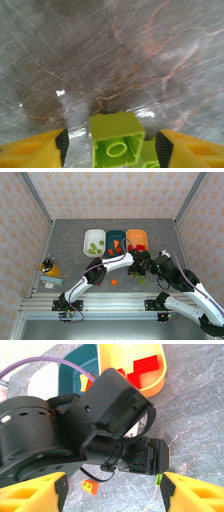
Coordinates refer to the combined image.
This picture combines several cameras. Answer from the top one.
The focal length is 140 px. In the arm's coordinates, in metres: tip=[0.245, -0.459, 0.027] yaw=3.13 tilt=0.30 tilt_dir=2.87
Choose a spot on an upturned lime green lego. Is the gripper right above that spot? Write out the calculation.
Upturned lime green lego: at (115, 140)
Going straight down, the gripper lands at: (112, 135)
Offset right in the picture ~ 0.001 m
Offset up in the picture ~ 0.001 m
Picture right, in the arm's axes = (cos(yaw), sin(yaw)) = (cos(3.13), sin(3.13)) = (-1.000, 0.012)
Picture up, in the arm's axes = (-sin(yaw), cos(yaw)) = (-0.012, -1.000)
Move = offset right * picture right + offset up * picture up = 0.001 * (-1.000, 0.012) + 0.001 * (-0.012, -1.000) = (-0.001, -0.001) m
Target = tip + move = (0.245, -0.459) + (-0.001, -0.001) = (0.244, -0.460) m
Length of the move = sqrt((-0.001)**2 + (-0.001)**2) = 0.001 m
Lined up (within 0.02 m)? 0.001 < 0.02, so yes
